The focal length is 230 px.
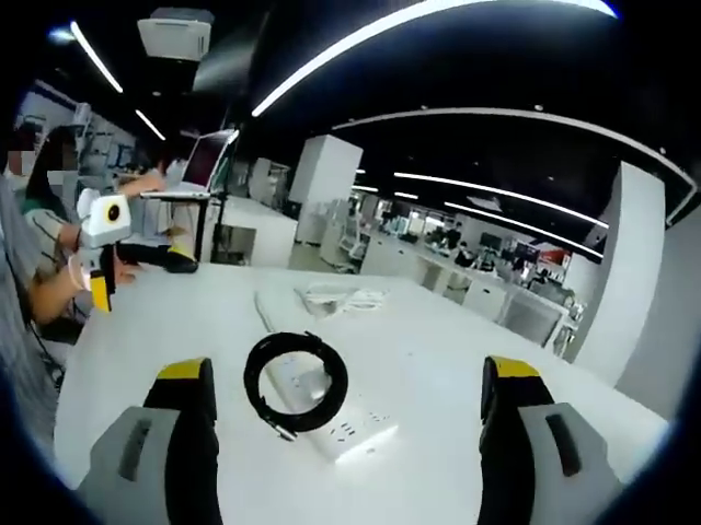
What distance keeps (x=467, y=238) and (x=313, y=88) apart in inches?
170.45

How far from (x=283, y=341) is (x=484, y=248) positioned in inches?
207.68

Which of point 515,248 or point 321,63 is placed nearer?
point 321,63

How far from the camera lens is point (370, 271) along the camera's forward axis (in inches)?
121.58

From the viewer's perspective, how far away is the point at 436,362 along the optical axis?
426mm

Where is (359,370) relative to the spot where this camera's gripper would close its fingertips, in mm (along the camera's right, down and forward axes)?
(7, 125, 225)

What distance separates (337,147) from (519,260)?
4.557 metres

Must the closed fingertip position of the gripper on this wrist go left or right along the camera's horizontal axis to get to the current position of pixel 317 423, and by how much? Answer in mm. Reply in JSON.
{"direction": "left", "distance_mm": 40}

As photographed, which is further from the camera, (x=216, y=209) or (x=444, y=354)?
(x=216, y=209)

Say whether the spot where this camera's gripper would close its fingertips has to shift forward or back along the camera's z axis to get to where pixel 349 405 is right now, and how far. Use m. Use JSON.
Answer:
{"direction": "forward", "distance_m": 0.104}

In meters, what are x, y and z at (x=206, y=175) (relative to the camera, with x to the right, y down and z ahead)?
(-0.501, -0.301, 0.665)

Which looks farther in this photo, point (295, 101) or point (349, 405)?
point (295, 101)

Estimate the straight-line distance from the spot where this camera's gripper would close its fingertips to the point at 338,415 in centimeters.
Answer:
14.4

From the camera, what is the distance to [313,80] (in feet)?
8.662

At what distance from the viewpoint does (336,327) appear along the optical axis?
0.478m

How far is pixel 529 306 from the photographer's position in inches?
41.96

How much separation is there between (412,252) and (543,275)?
282.8cm

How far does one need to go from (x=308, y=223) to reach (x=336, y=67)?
313.9 centimetres

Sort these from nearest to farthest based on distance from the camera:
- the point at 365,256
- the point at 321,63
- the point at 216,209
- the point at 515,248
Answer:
the point at 216,209, the point at 321,63, the point at 365,256, the point at 515,248

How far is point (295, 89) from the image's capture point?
2993mm

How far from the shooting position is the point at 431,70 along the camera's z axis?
1741mm

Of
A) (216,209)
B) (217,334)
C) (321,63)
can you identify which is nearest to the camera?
(217,334)

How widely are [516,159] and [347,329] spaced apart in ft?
12.395

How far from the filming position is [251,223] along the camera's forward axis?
1.937 m

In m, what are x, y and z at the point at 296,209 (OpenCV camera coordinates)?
(-1.122, -1.099, 4.779)

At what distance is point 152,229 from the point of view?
782mm

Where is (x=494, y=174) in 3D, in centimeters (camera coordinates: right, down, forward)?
(273.6, -162.8, 351.4)
